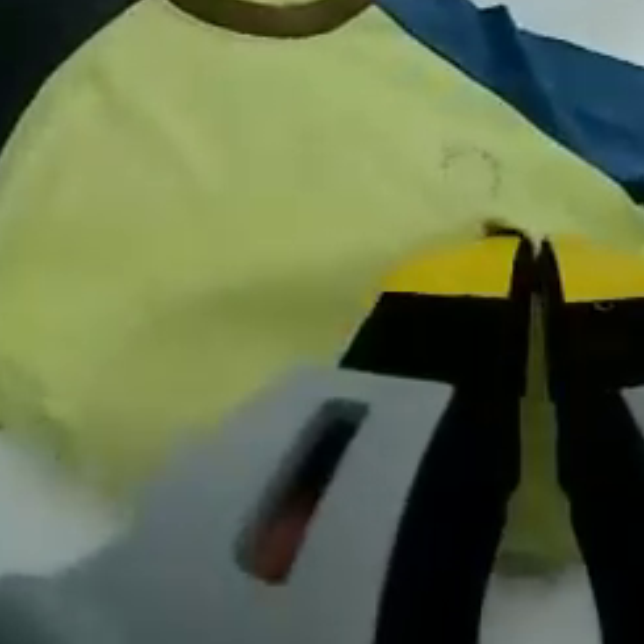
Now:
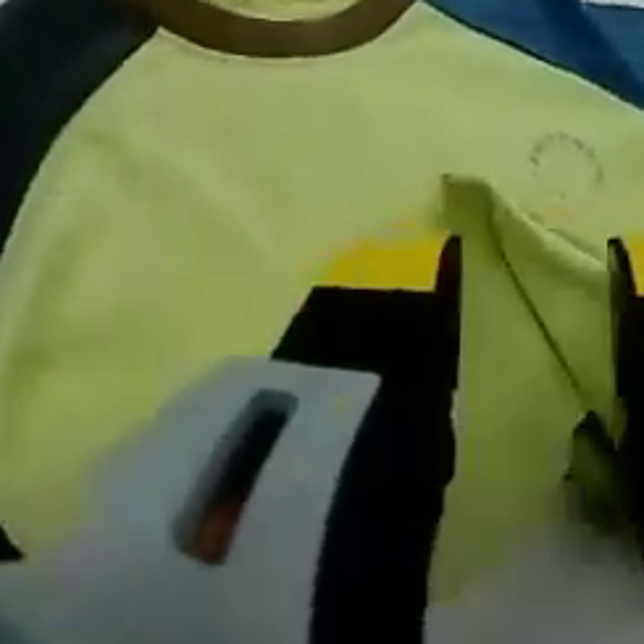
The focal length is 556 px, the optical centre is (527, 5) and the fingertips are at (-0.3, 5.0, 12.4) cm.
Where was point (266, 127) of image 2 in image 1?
[229, 94]
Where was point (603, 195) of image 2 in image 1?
[499, 206]
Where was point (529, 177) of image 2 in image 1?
[439, 178]
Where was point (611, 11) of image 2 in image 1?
[542, 43]
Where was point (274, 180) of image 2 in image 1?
[230, 140]
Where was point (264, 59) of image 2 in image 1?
[235, 32]
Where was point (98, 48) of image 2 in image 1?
out of view
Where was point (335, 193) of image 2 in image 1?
[277, 160]
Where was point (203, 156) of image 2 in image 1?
[175, 110]
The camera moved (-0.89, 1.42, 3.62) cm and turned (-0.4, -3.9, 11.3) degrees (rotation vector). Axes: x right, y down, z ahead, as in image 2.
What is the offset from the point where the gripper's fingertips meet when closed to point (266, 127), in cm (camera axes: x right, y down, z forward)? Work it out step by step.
In image 1: (229, 94)
Lens distortion: too large to triangulate
Depth ≈ 16.4 cm
Right of the camera ≈ -8.5 cm
Down from the camera ≈ 4.0 cm
From the fingertips = (right, down, depth) - fingertips = (-8.5, 4.0, 16.4) - (-0.3, 5.0, 12.4) = (-8.2, -1.0, 4.0) cm
Between the fingers? no
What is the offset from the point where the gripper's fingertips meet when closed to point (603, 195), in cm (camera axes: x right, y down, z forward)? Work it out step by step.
In image 1: (499, 206)
Lens distortion: too large to triangulate
Depth ≈ 20.8 cm
Right of the camera ≈ 3.0 cm
Down from the camera ≈ 7.5 cm
From the fingertips = (right, down, depth) - fingertips = (3.0, 7.5, 20.8) - (-0.3, 5.0, 12.4) = (3.3, 2.5, 8.4) cm
Between the fingers? no
